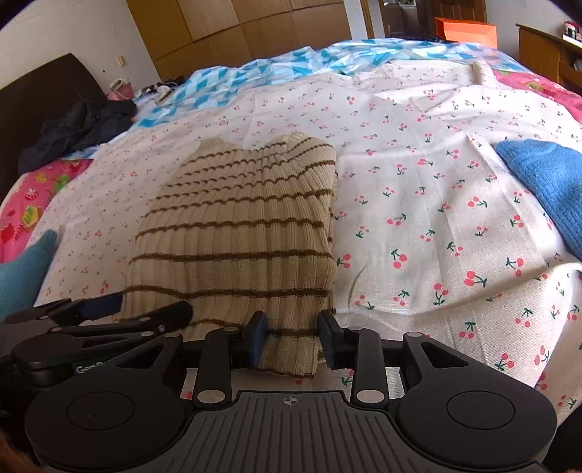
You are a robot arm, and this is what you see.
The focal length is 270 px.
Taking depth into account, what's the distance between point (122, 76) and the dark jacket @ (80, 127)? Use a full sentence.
The straight-line distance between point (122, 76) and the dark jacket @ (80, 127) is 49.1 in.

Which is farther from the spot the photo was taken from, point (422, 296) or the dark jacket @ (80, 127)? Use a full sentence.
Of point (422, 296) and the dark jacket @ (80, 127), the one farther from the camera is the dark jacket @ (80, 127).

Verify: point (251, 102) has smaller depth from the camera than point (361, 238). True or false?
False

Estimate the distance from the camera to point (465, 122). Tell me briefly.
Point (465, 122) has a depth from the camera of 11.2 in.

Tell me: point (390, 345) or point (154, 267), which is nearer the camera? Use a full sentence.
Of point (154, 267) and point (390, 345), the one nearer the lens is point (390, 345).

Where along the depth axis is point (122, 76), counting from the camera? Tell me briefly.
In camera coordinates, point (122, 76) has a depth of 56.0 in.

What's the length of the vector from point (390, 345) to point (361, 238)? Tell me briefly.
Point (390, 345) and point (361, 238) sit about 5.8 in from each other.

